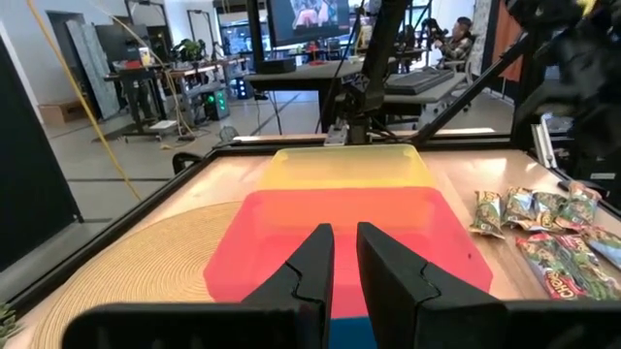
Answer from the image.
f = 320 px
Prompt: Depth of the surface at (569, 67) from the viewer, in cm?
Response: 36.2

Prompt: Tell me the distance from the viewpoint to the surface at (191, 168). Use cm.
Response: 73.3

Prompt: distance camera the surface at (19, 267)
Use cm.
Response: 189.7

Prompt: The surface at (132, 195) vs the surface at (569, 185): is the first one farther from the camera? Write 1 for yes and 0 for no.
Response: 1

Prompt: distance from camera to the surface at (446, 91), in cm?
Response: 109.7

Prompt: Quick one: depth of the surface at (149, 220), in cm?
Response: 54.2

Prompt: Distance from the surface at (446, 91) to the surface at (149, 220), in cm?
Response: 100.8

